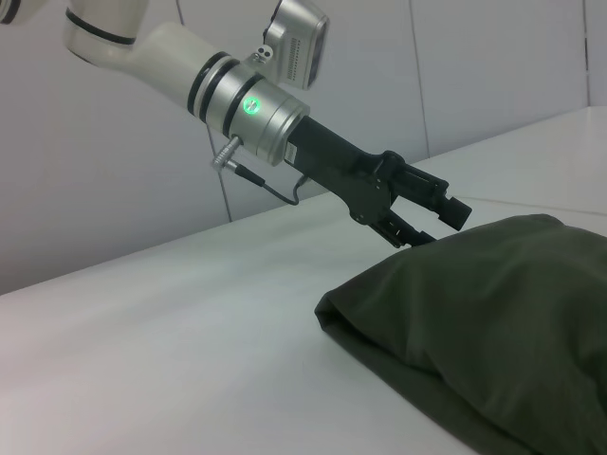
Input: In this image, is the spot at [455, 154] over 30 inches away from the camera?
Output: yep
Input: From where this photo was taken, how far away is the spot at [253, 109]?
Output: 19.3 inches
Input: Estimate depth: the spot at [148, 263].
Output: 29.3 inches
Input: Measure the spot at [379, 150] to the spot at [559, 40], straight line.
Output: 18.1 inches
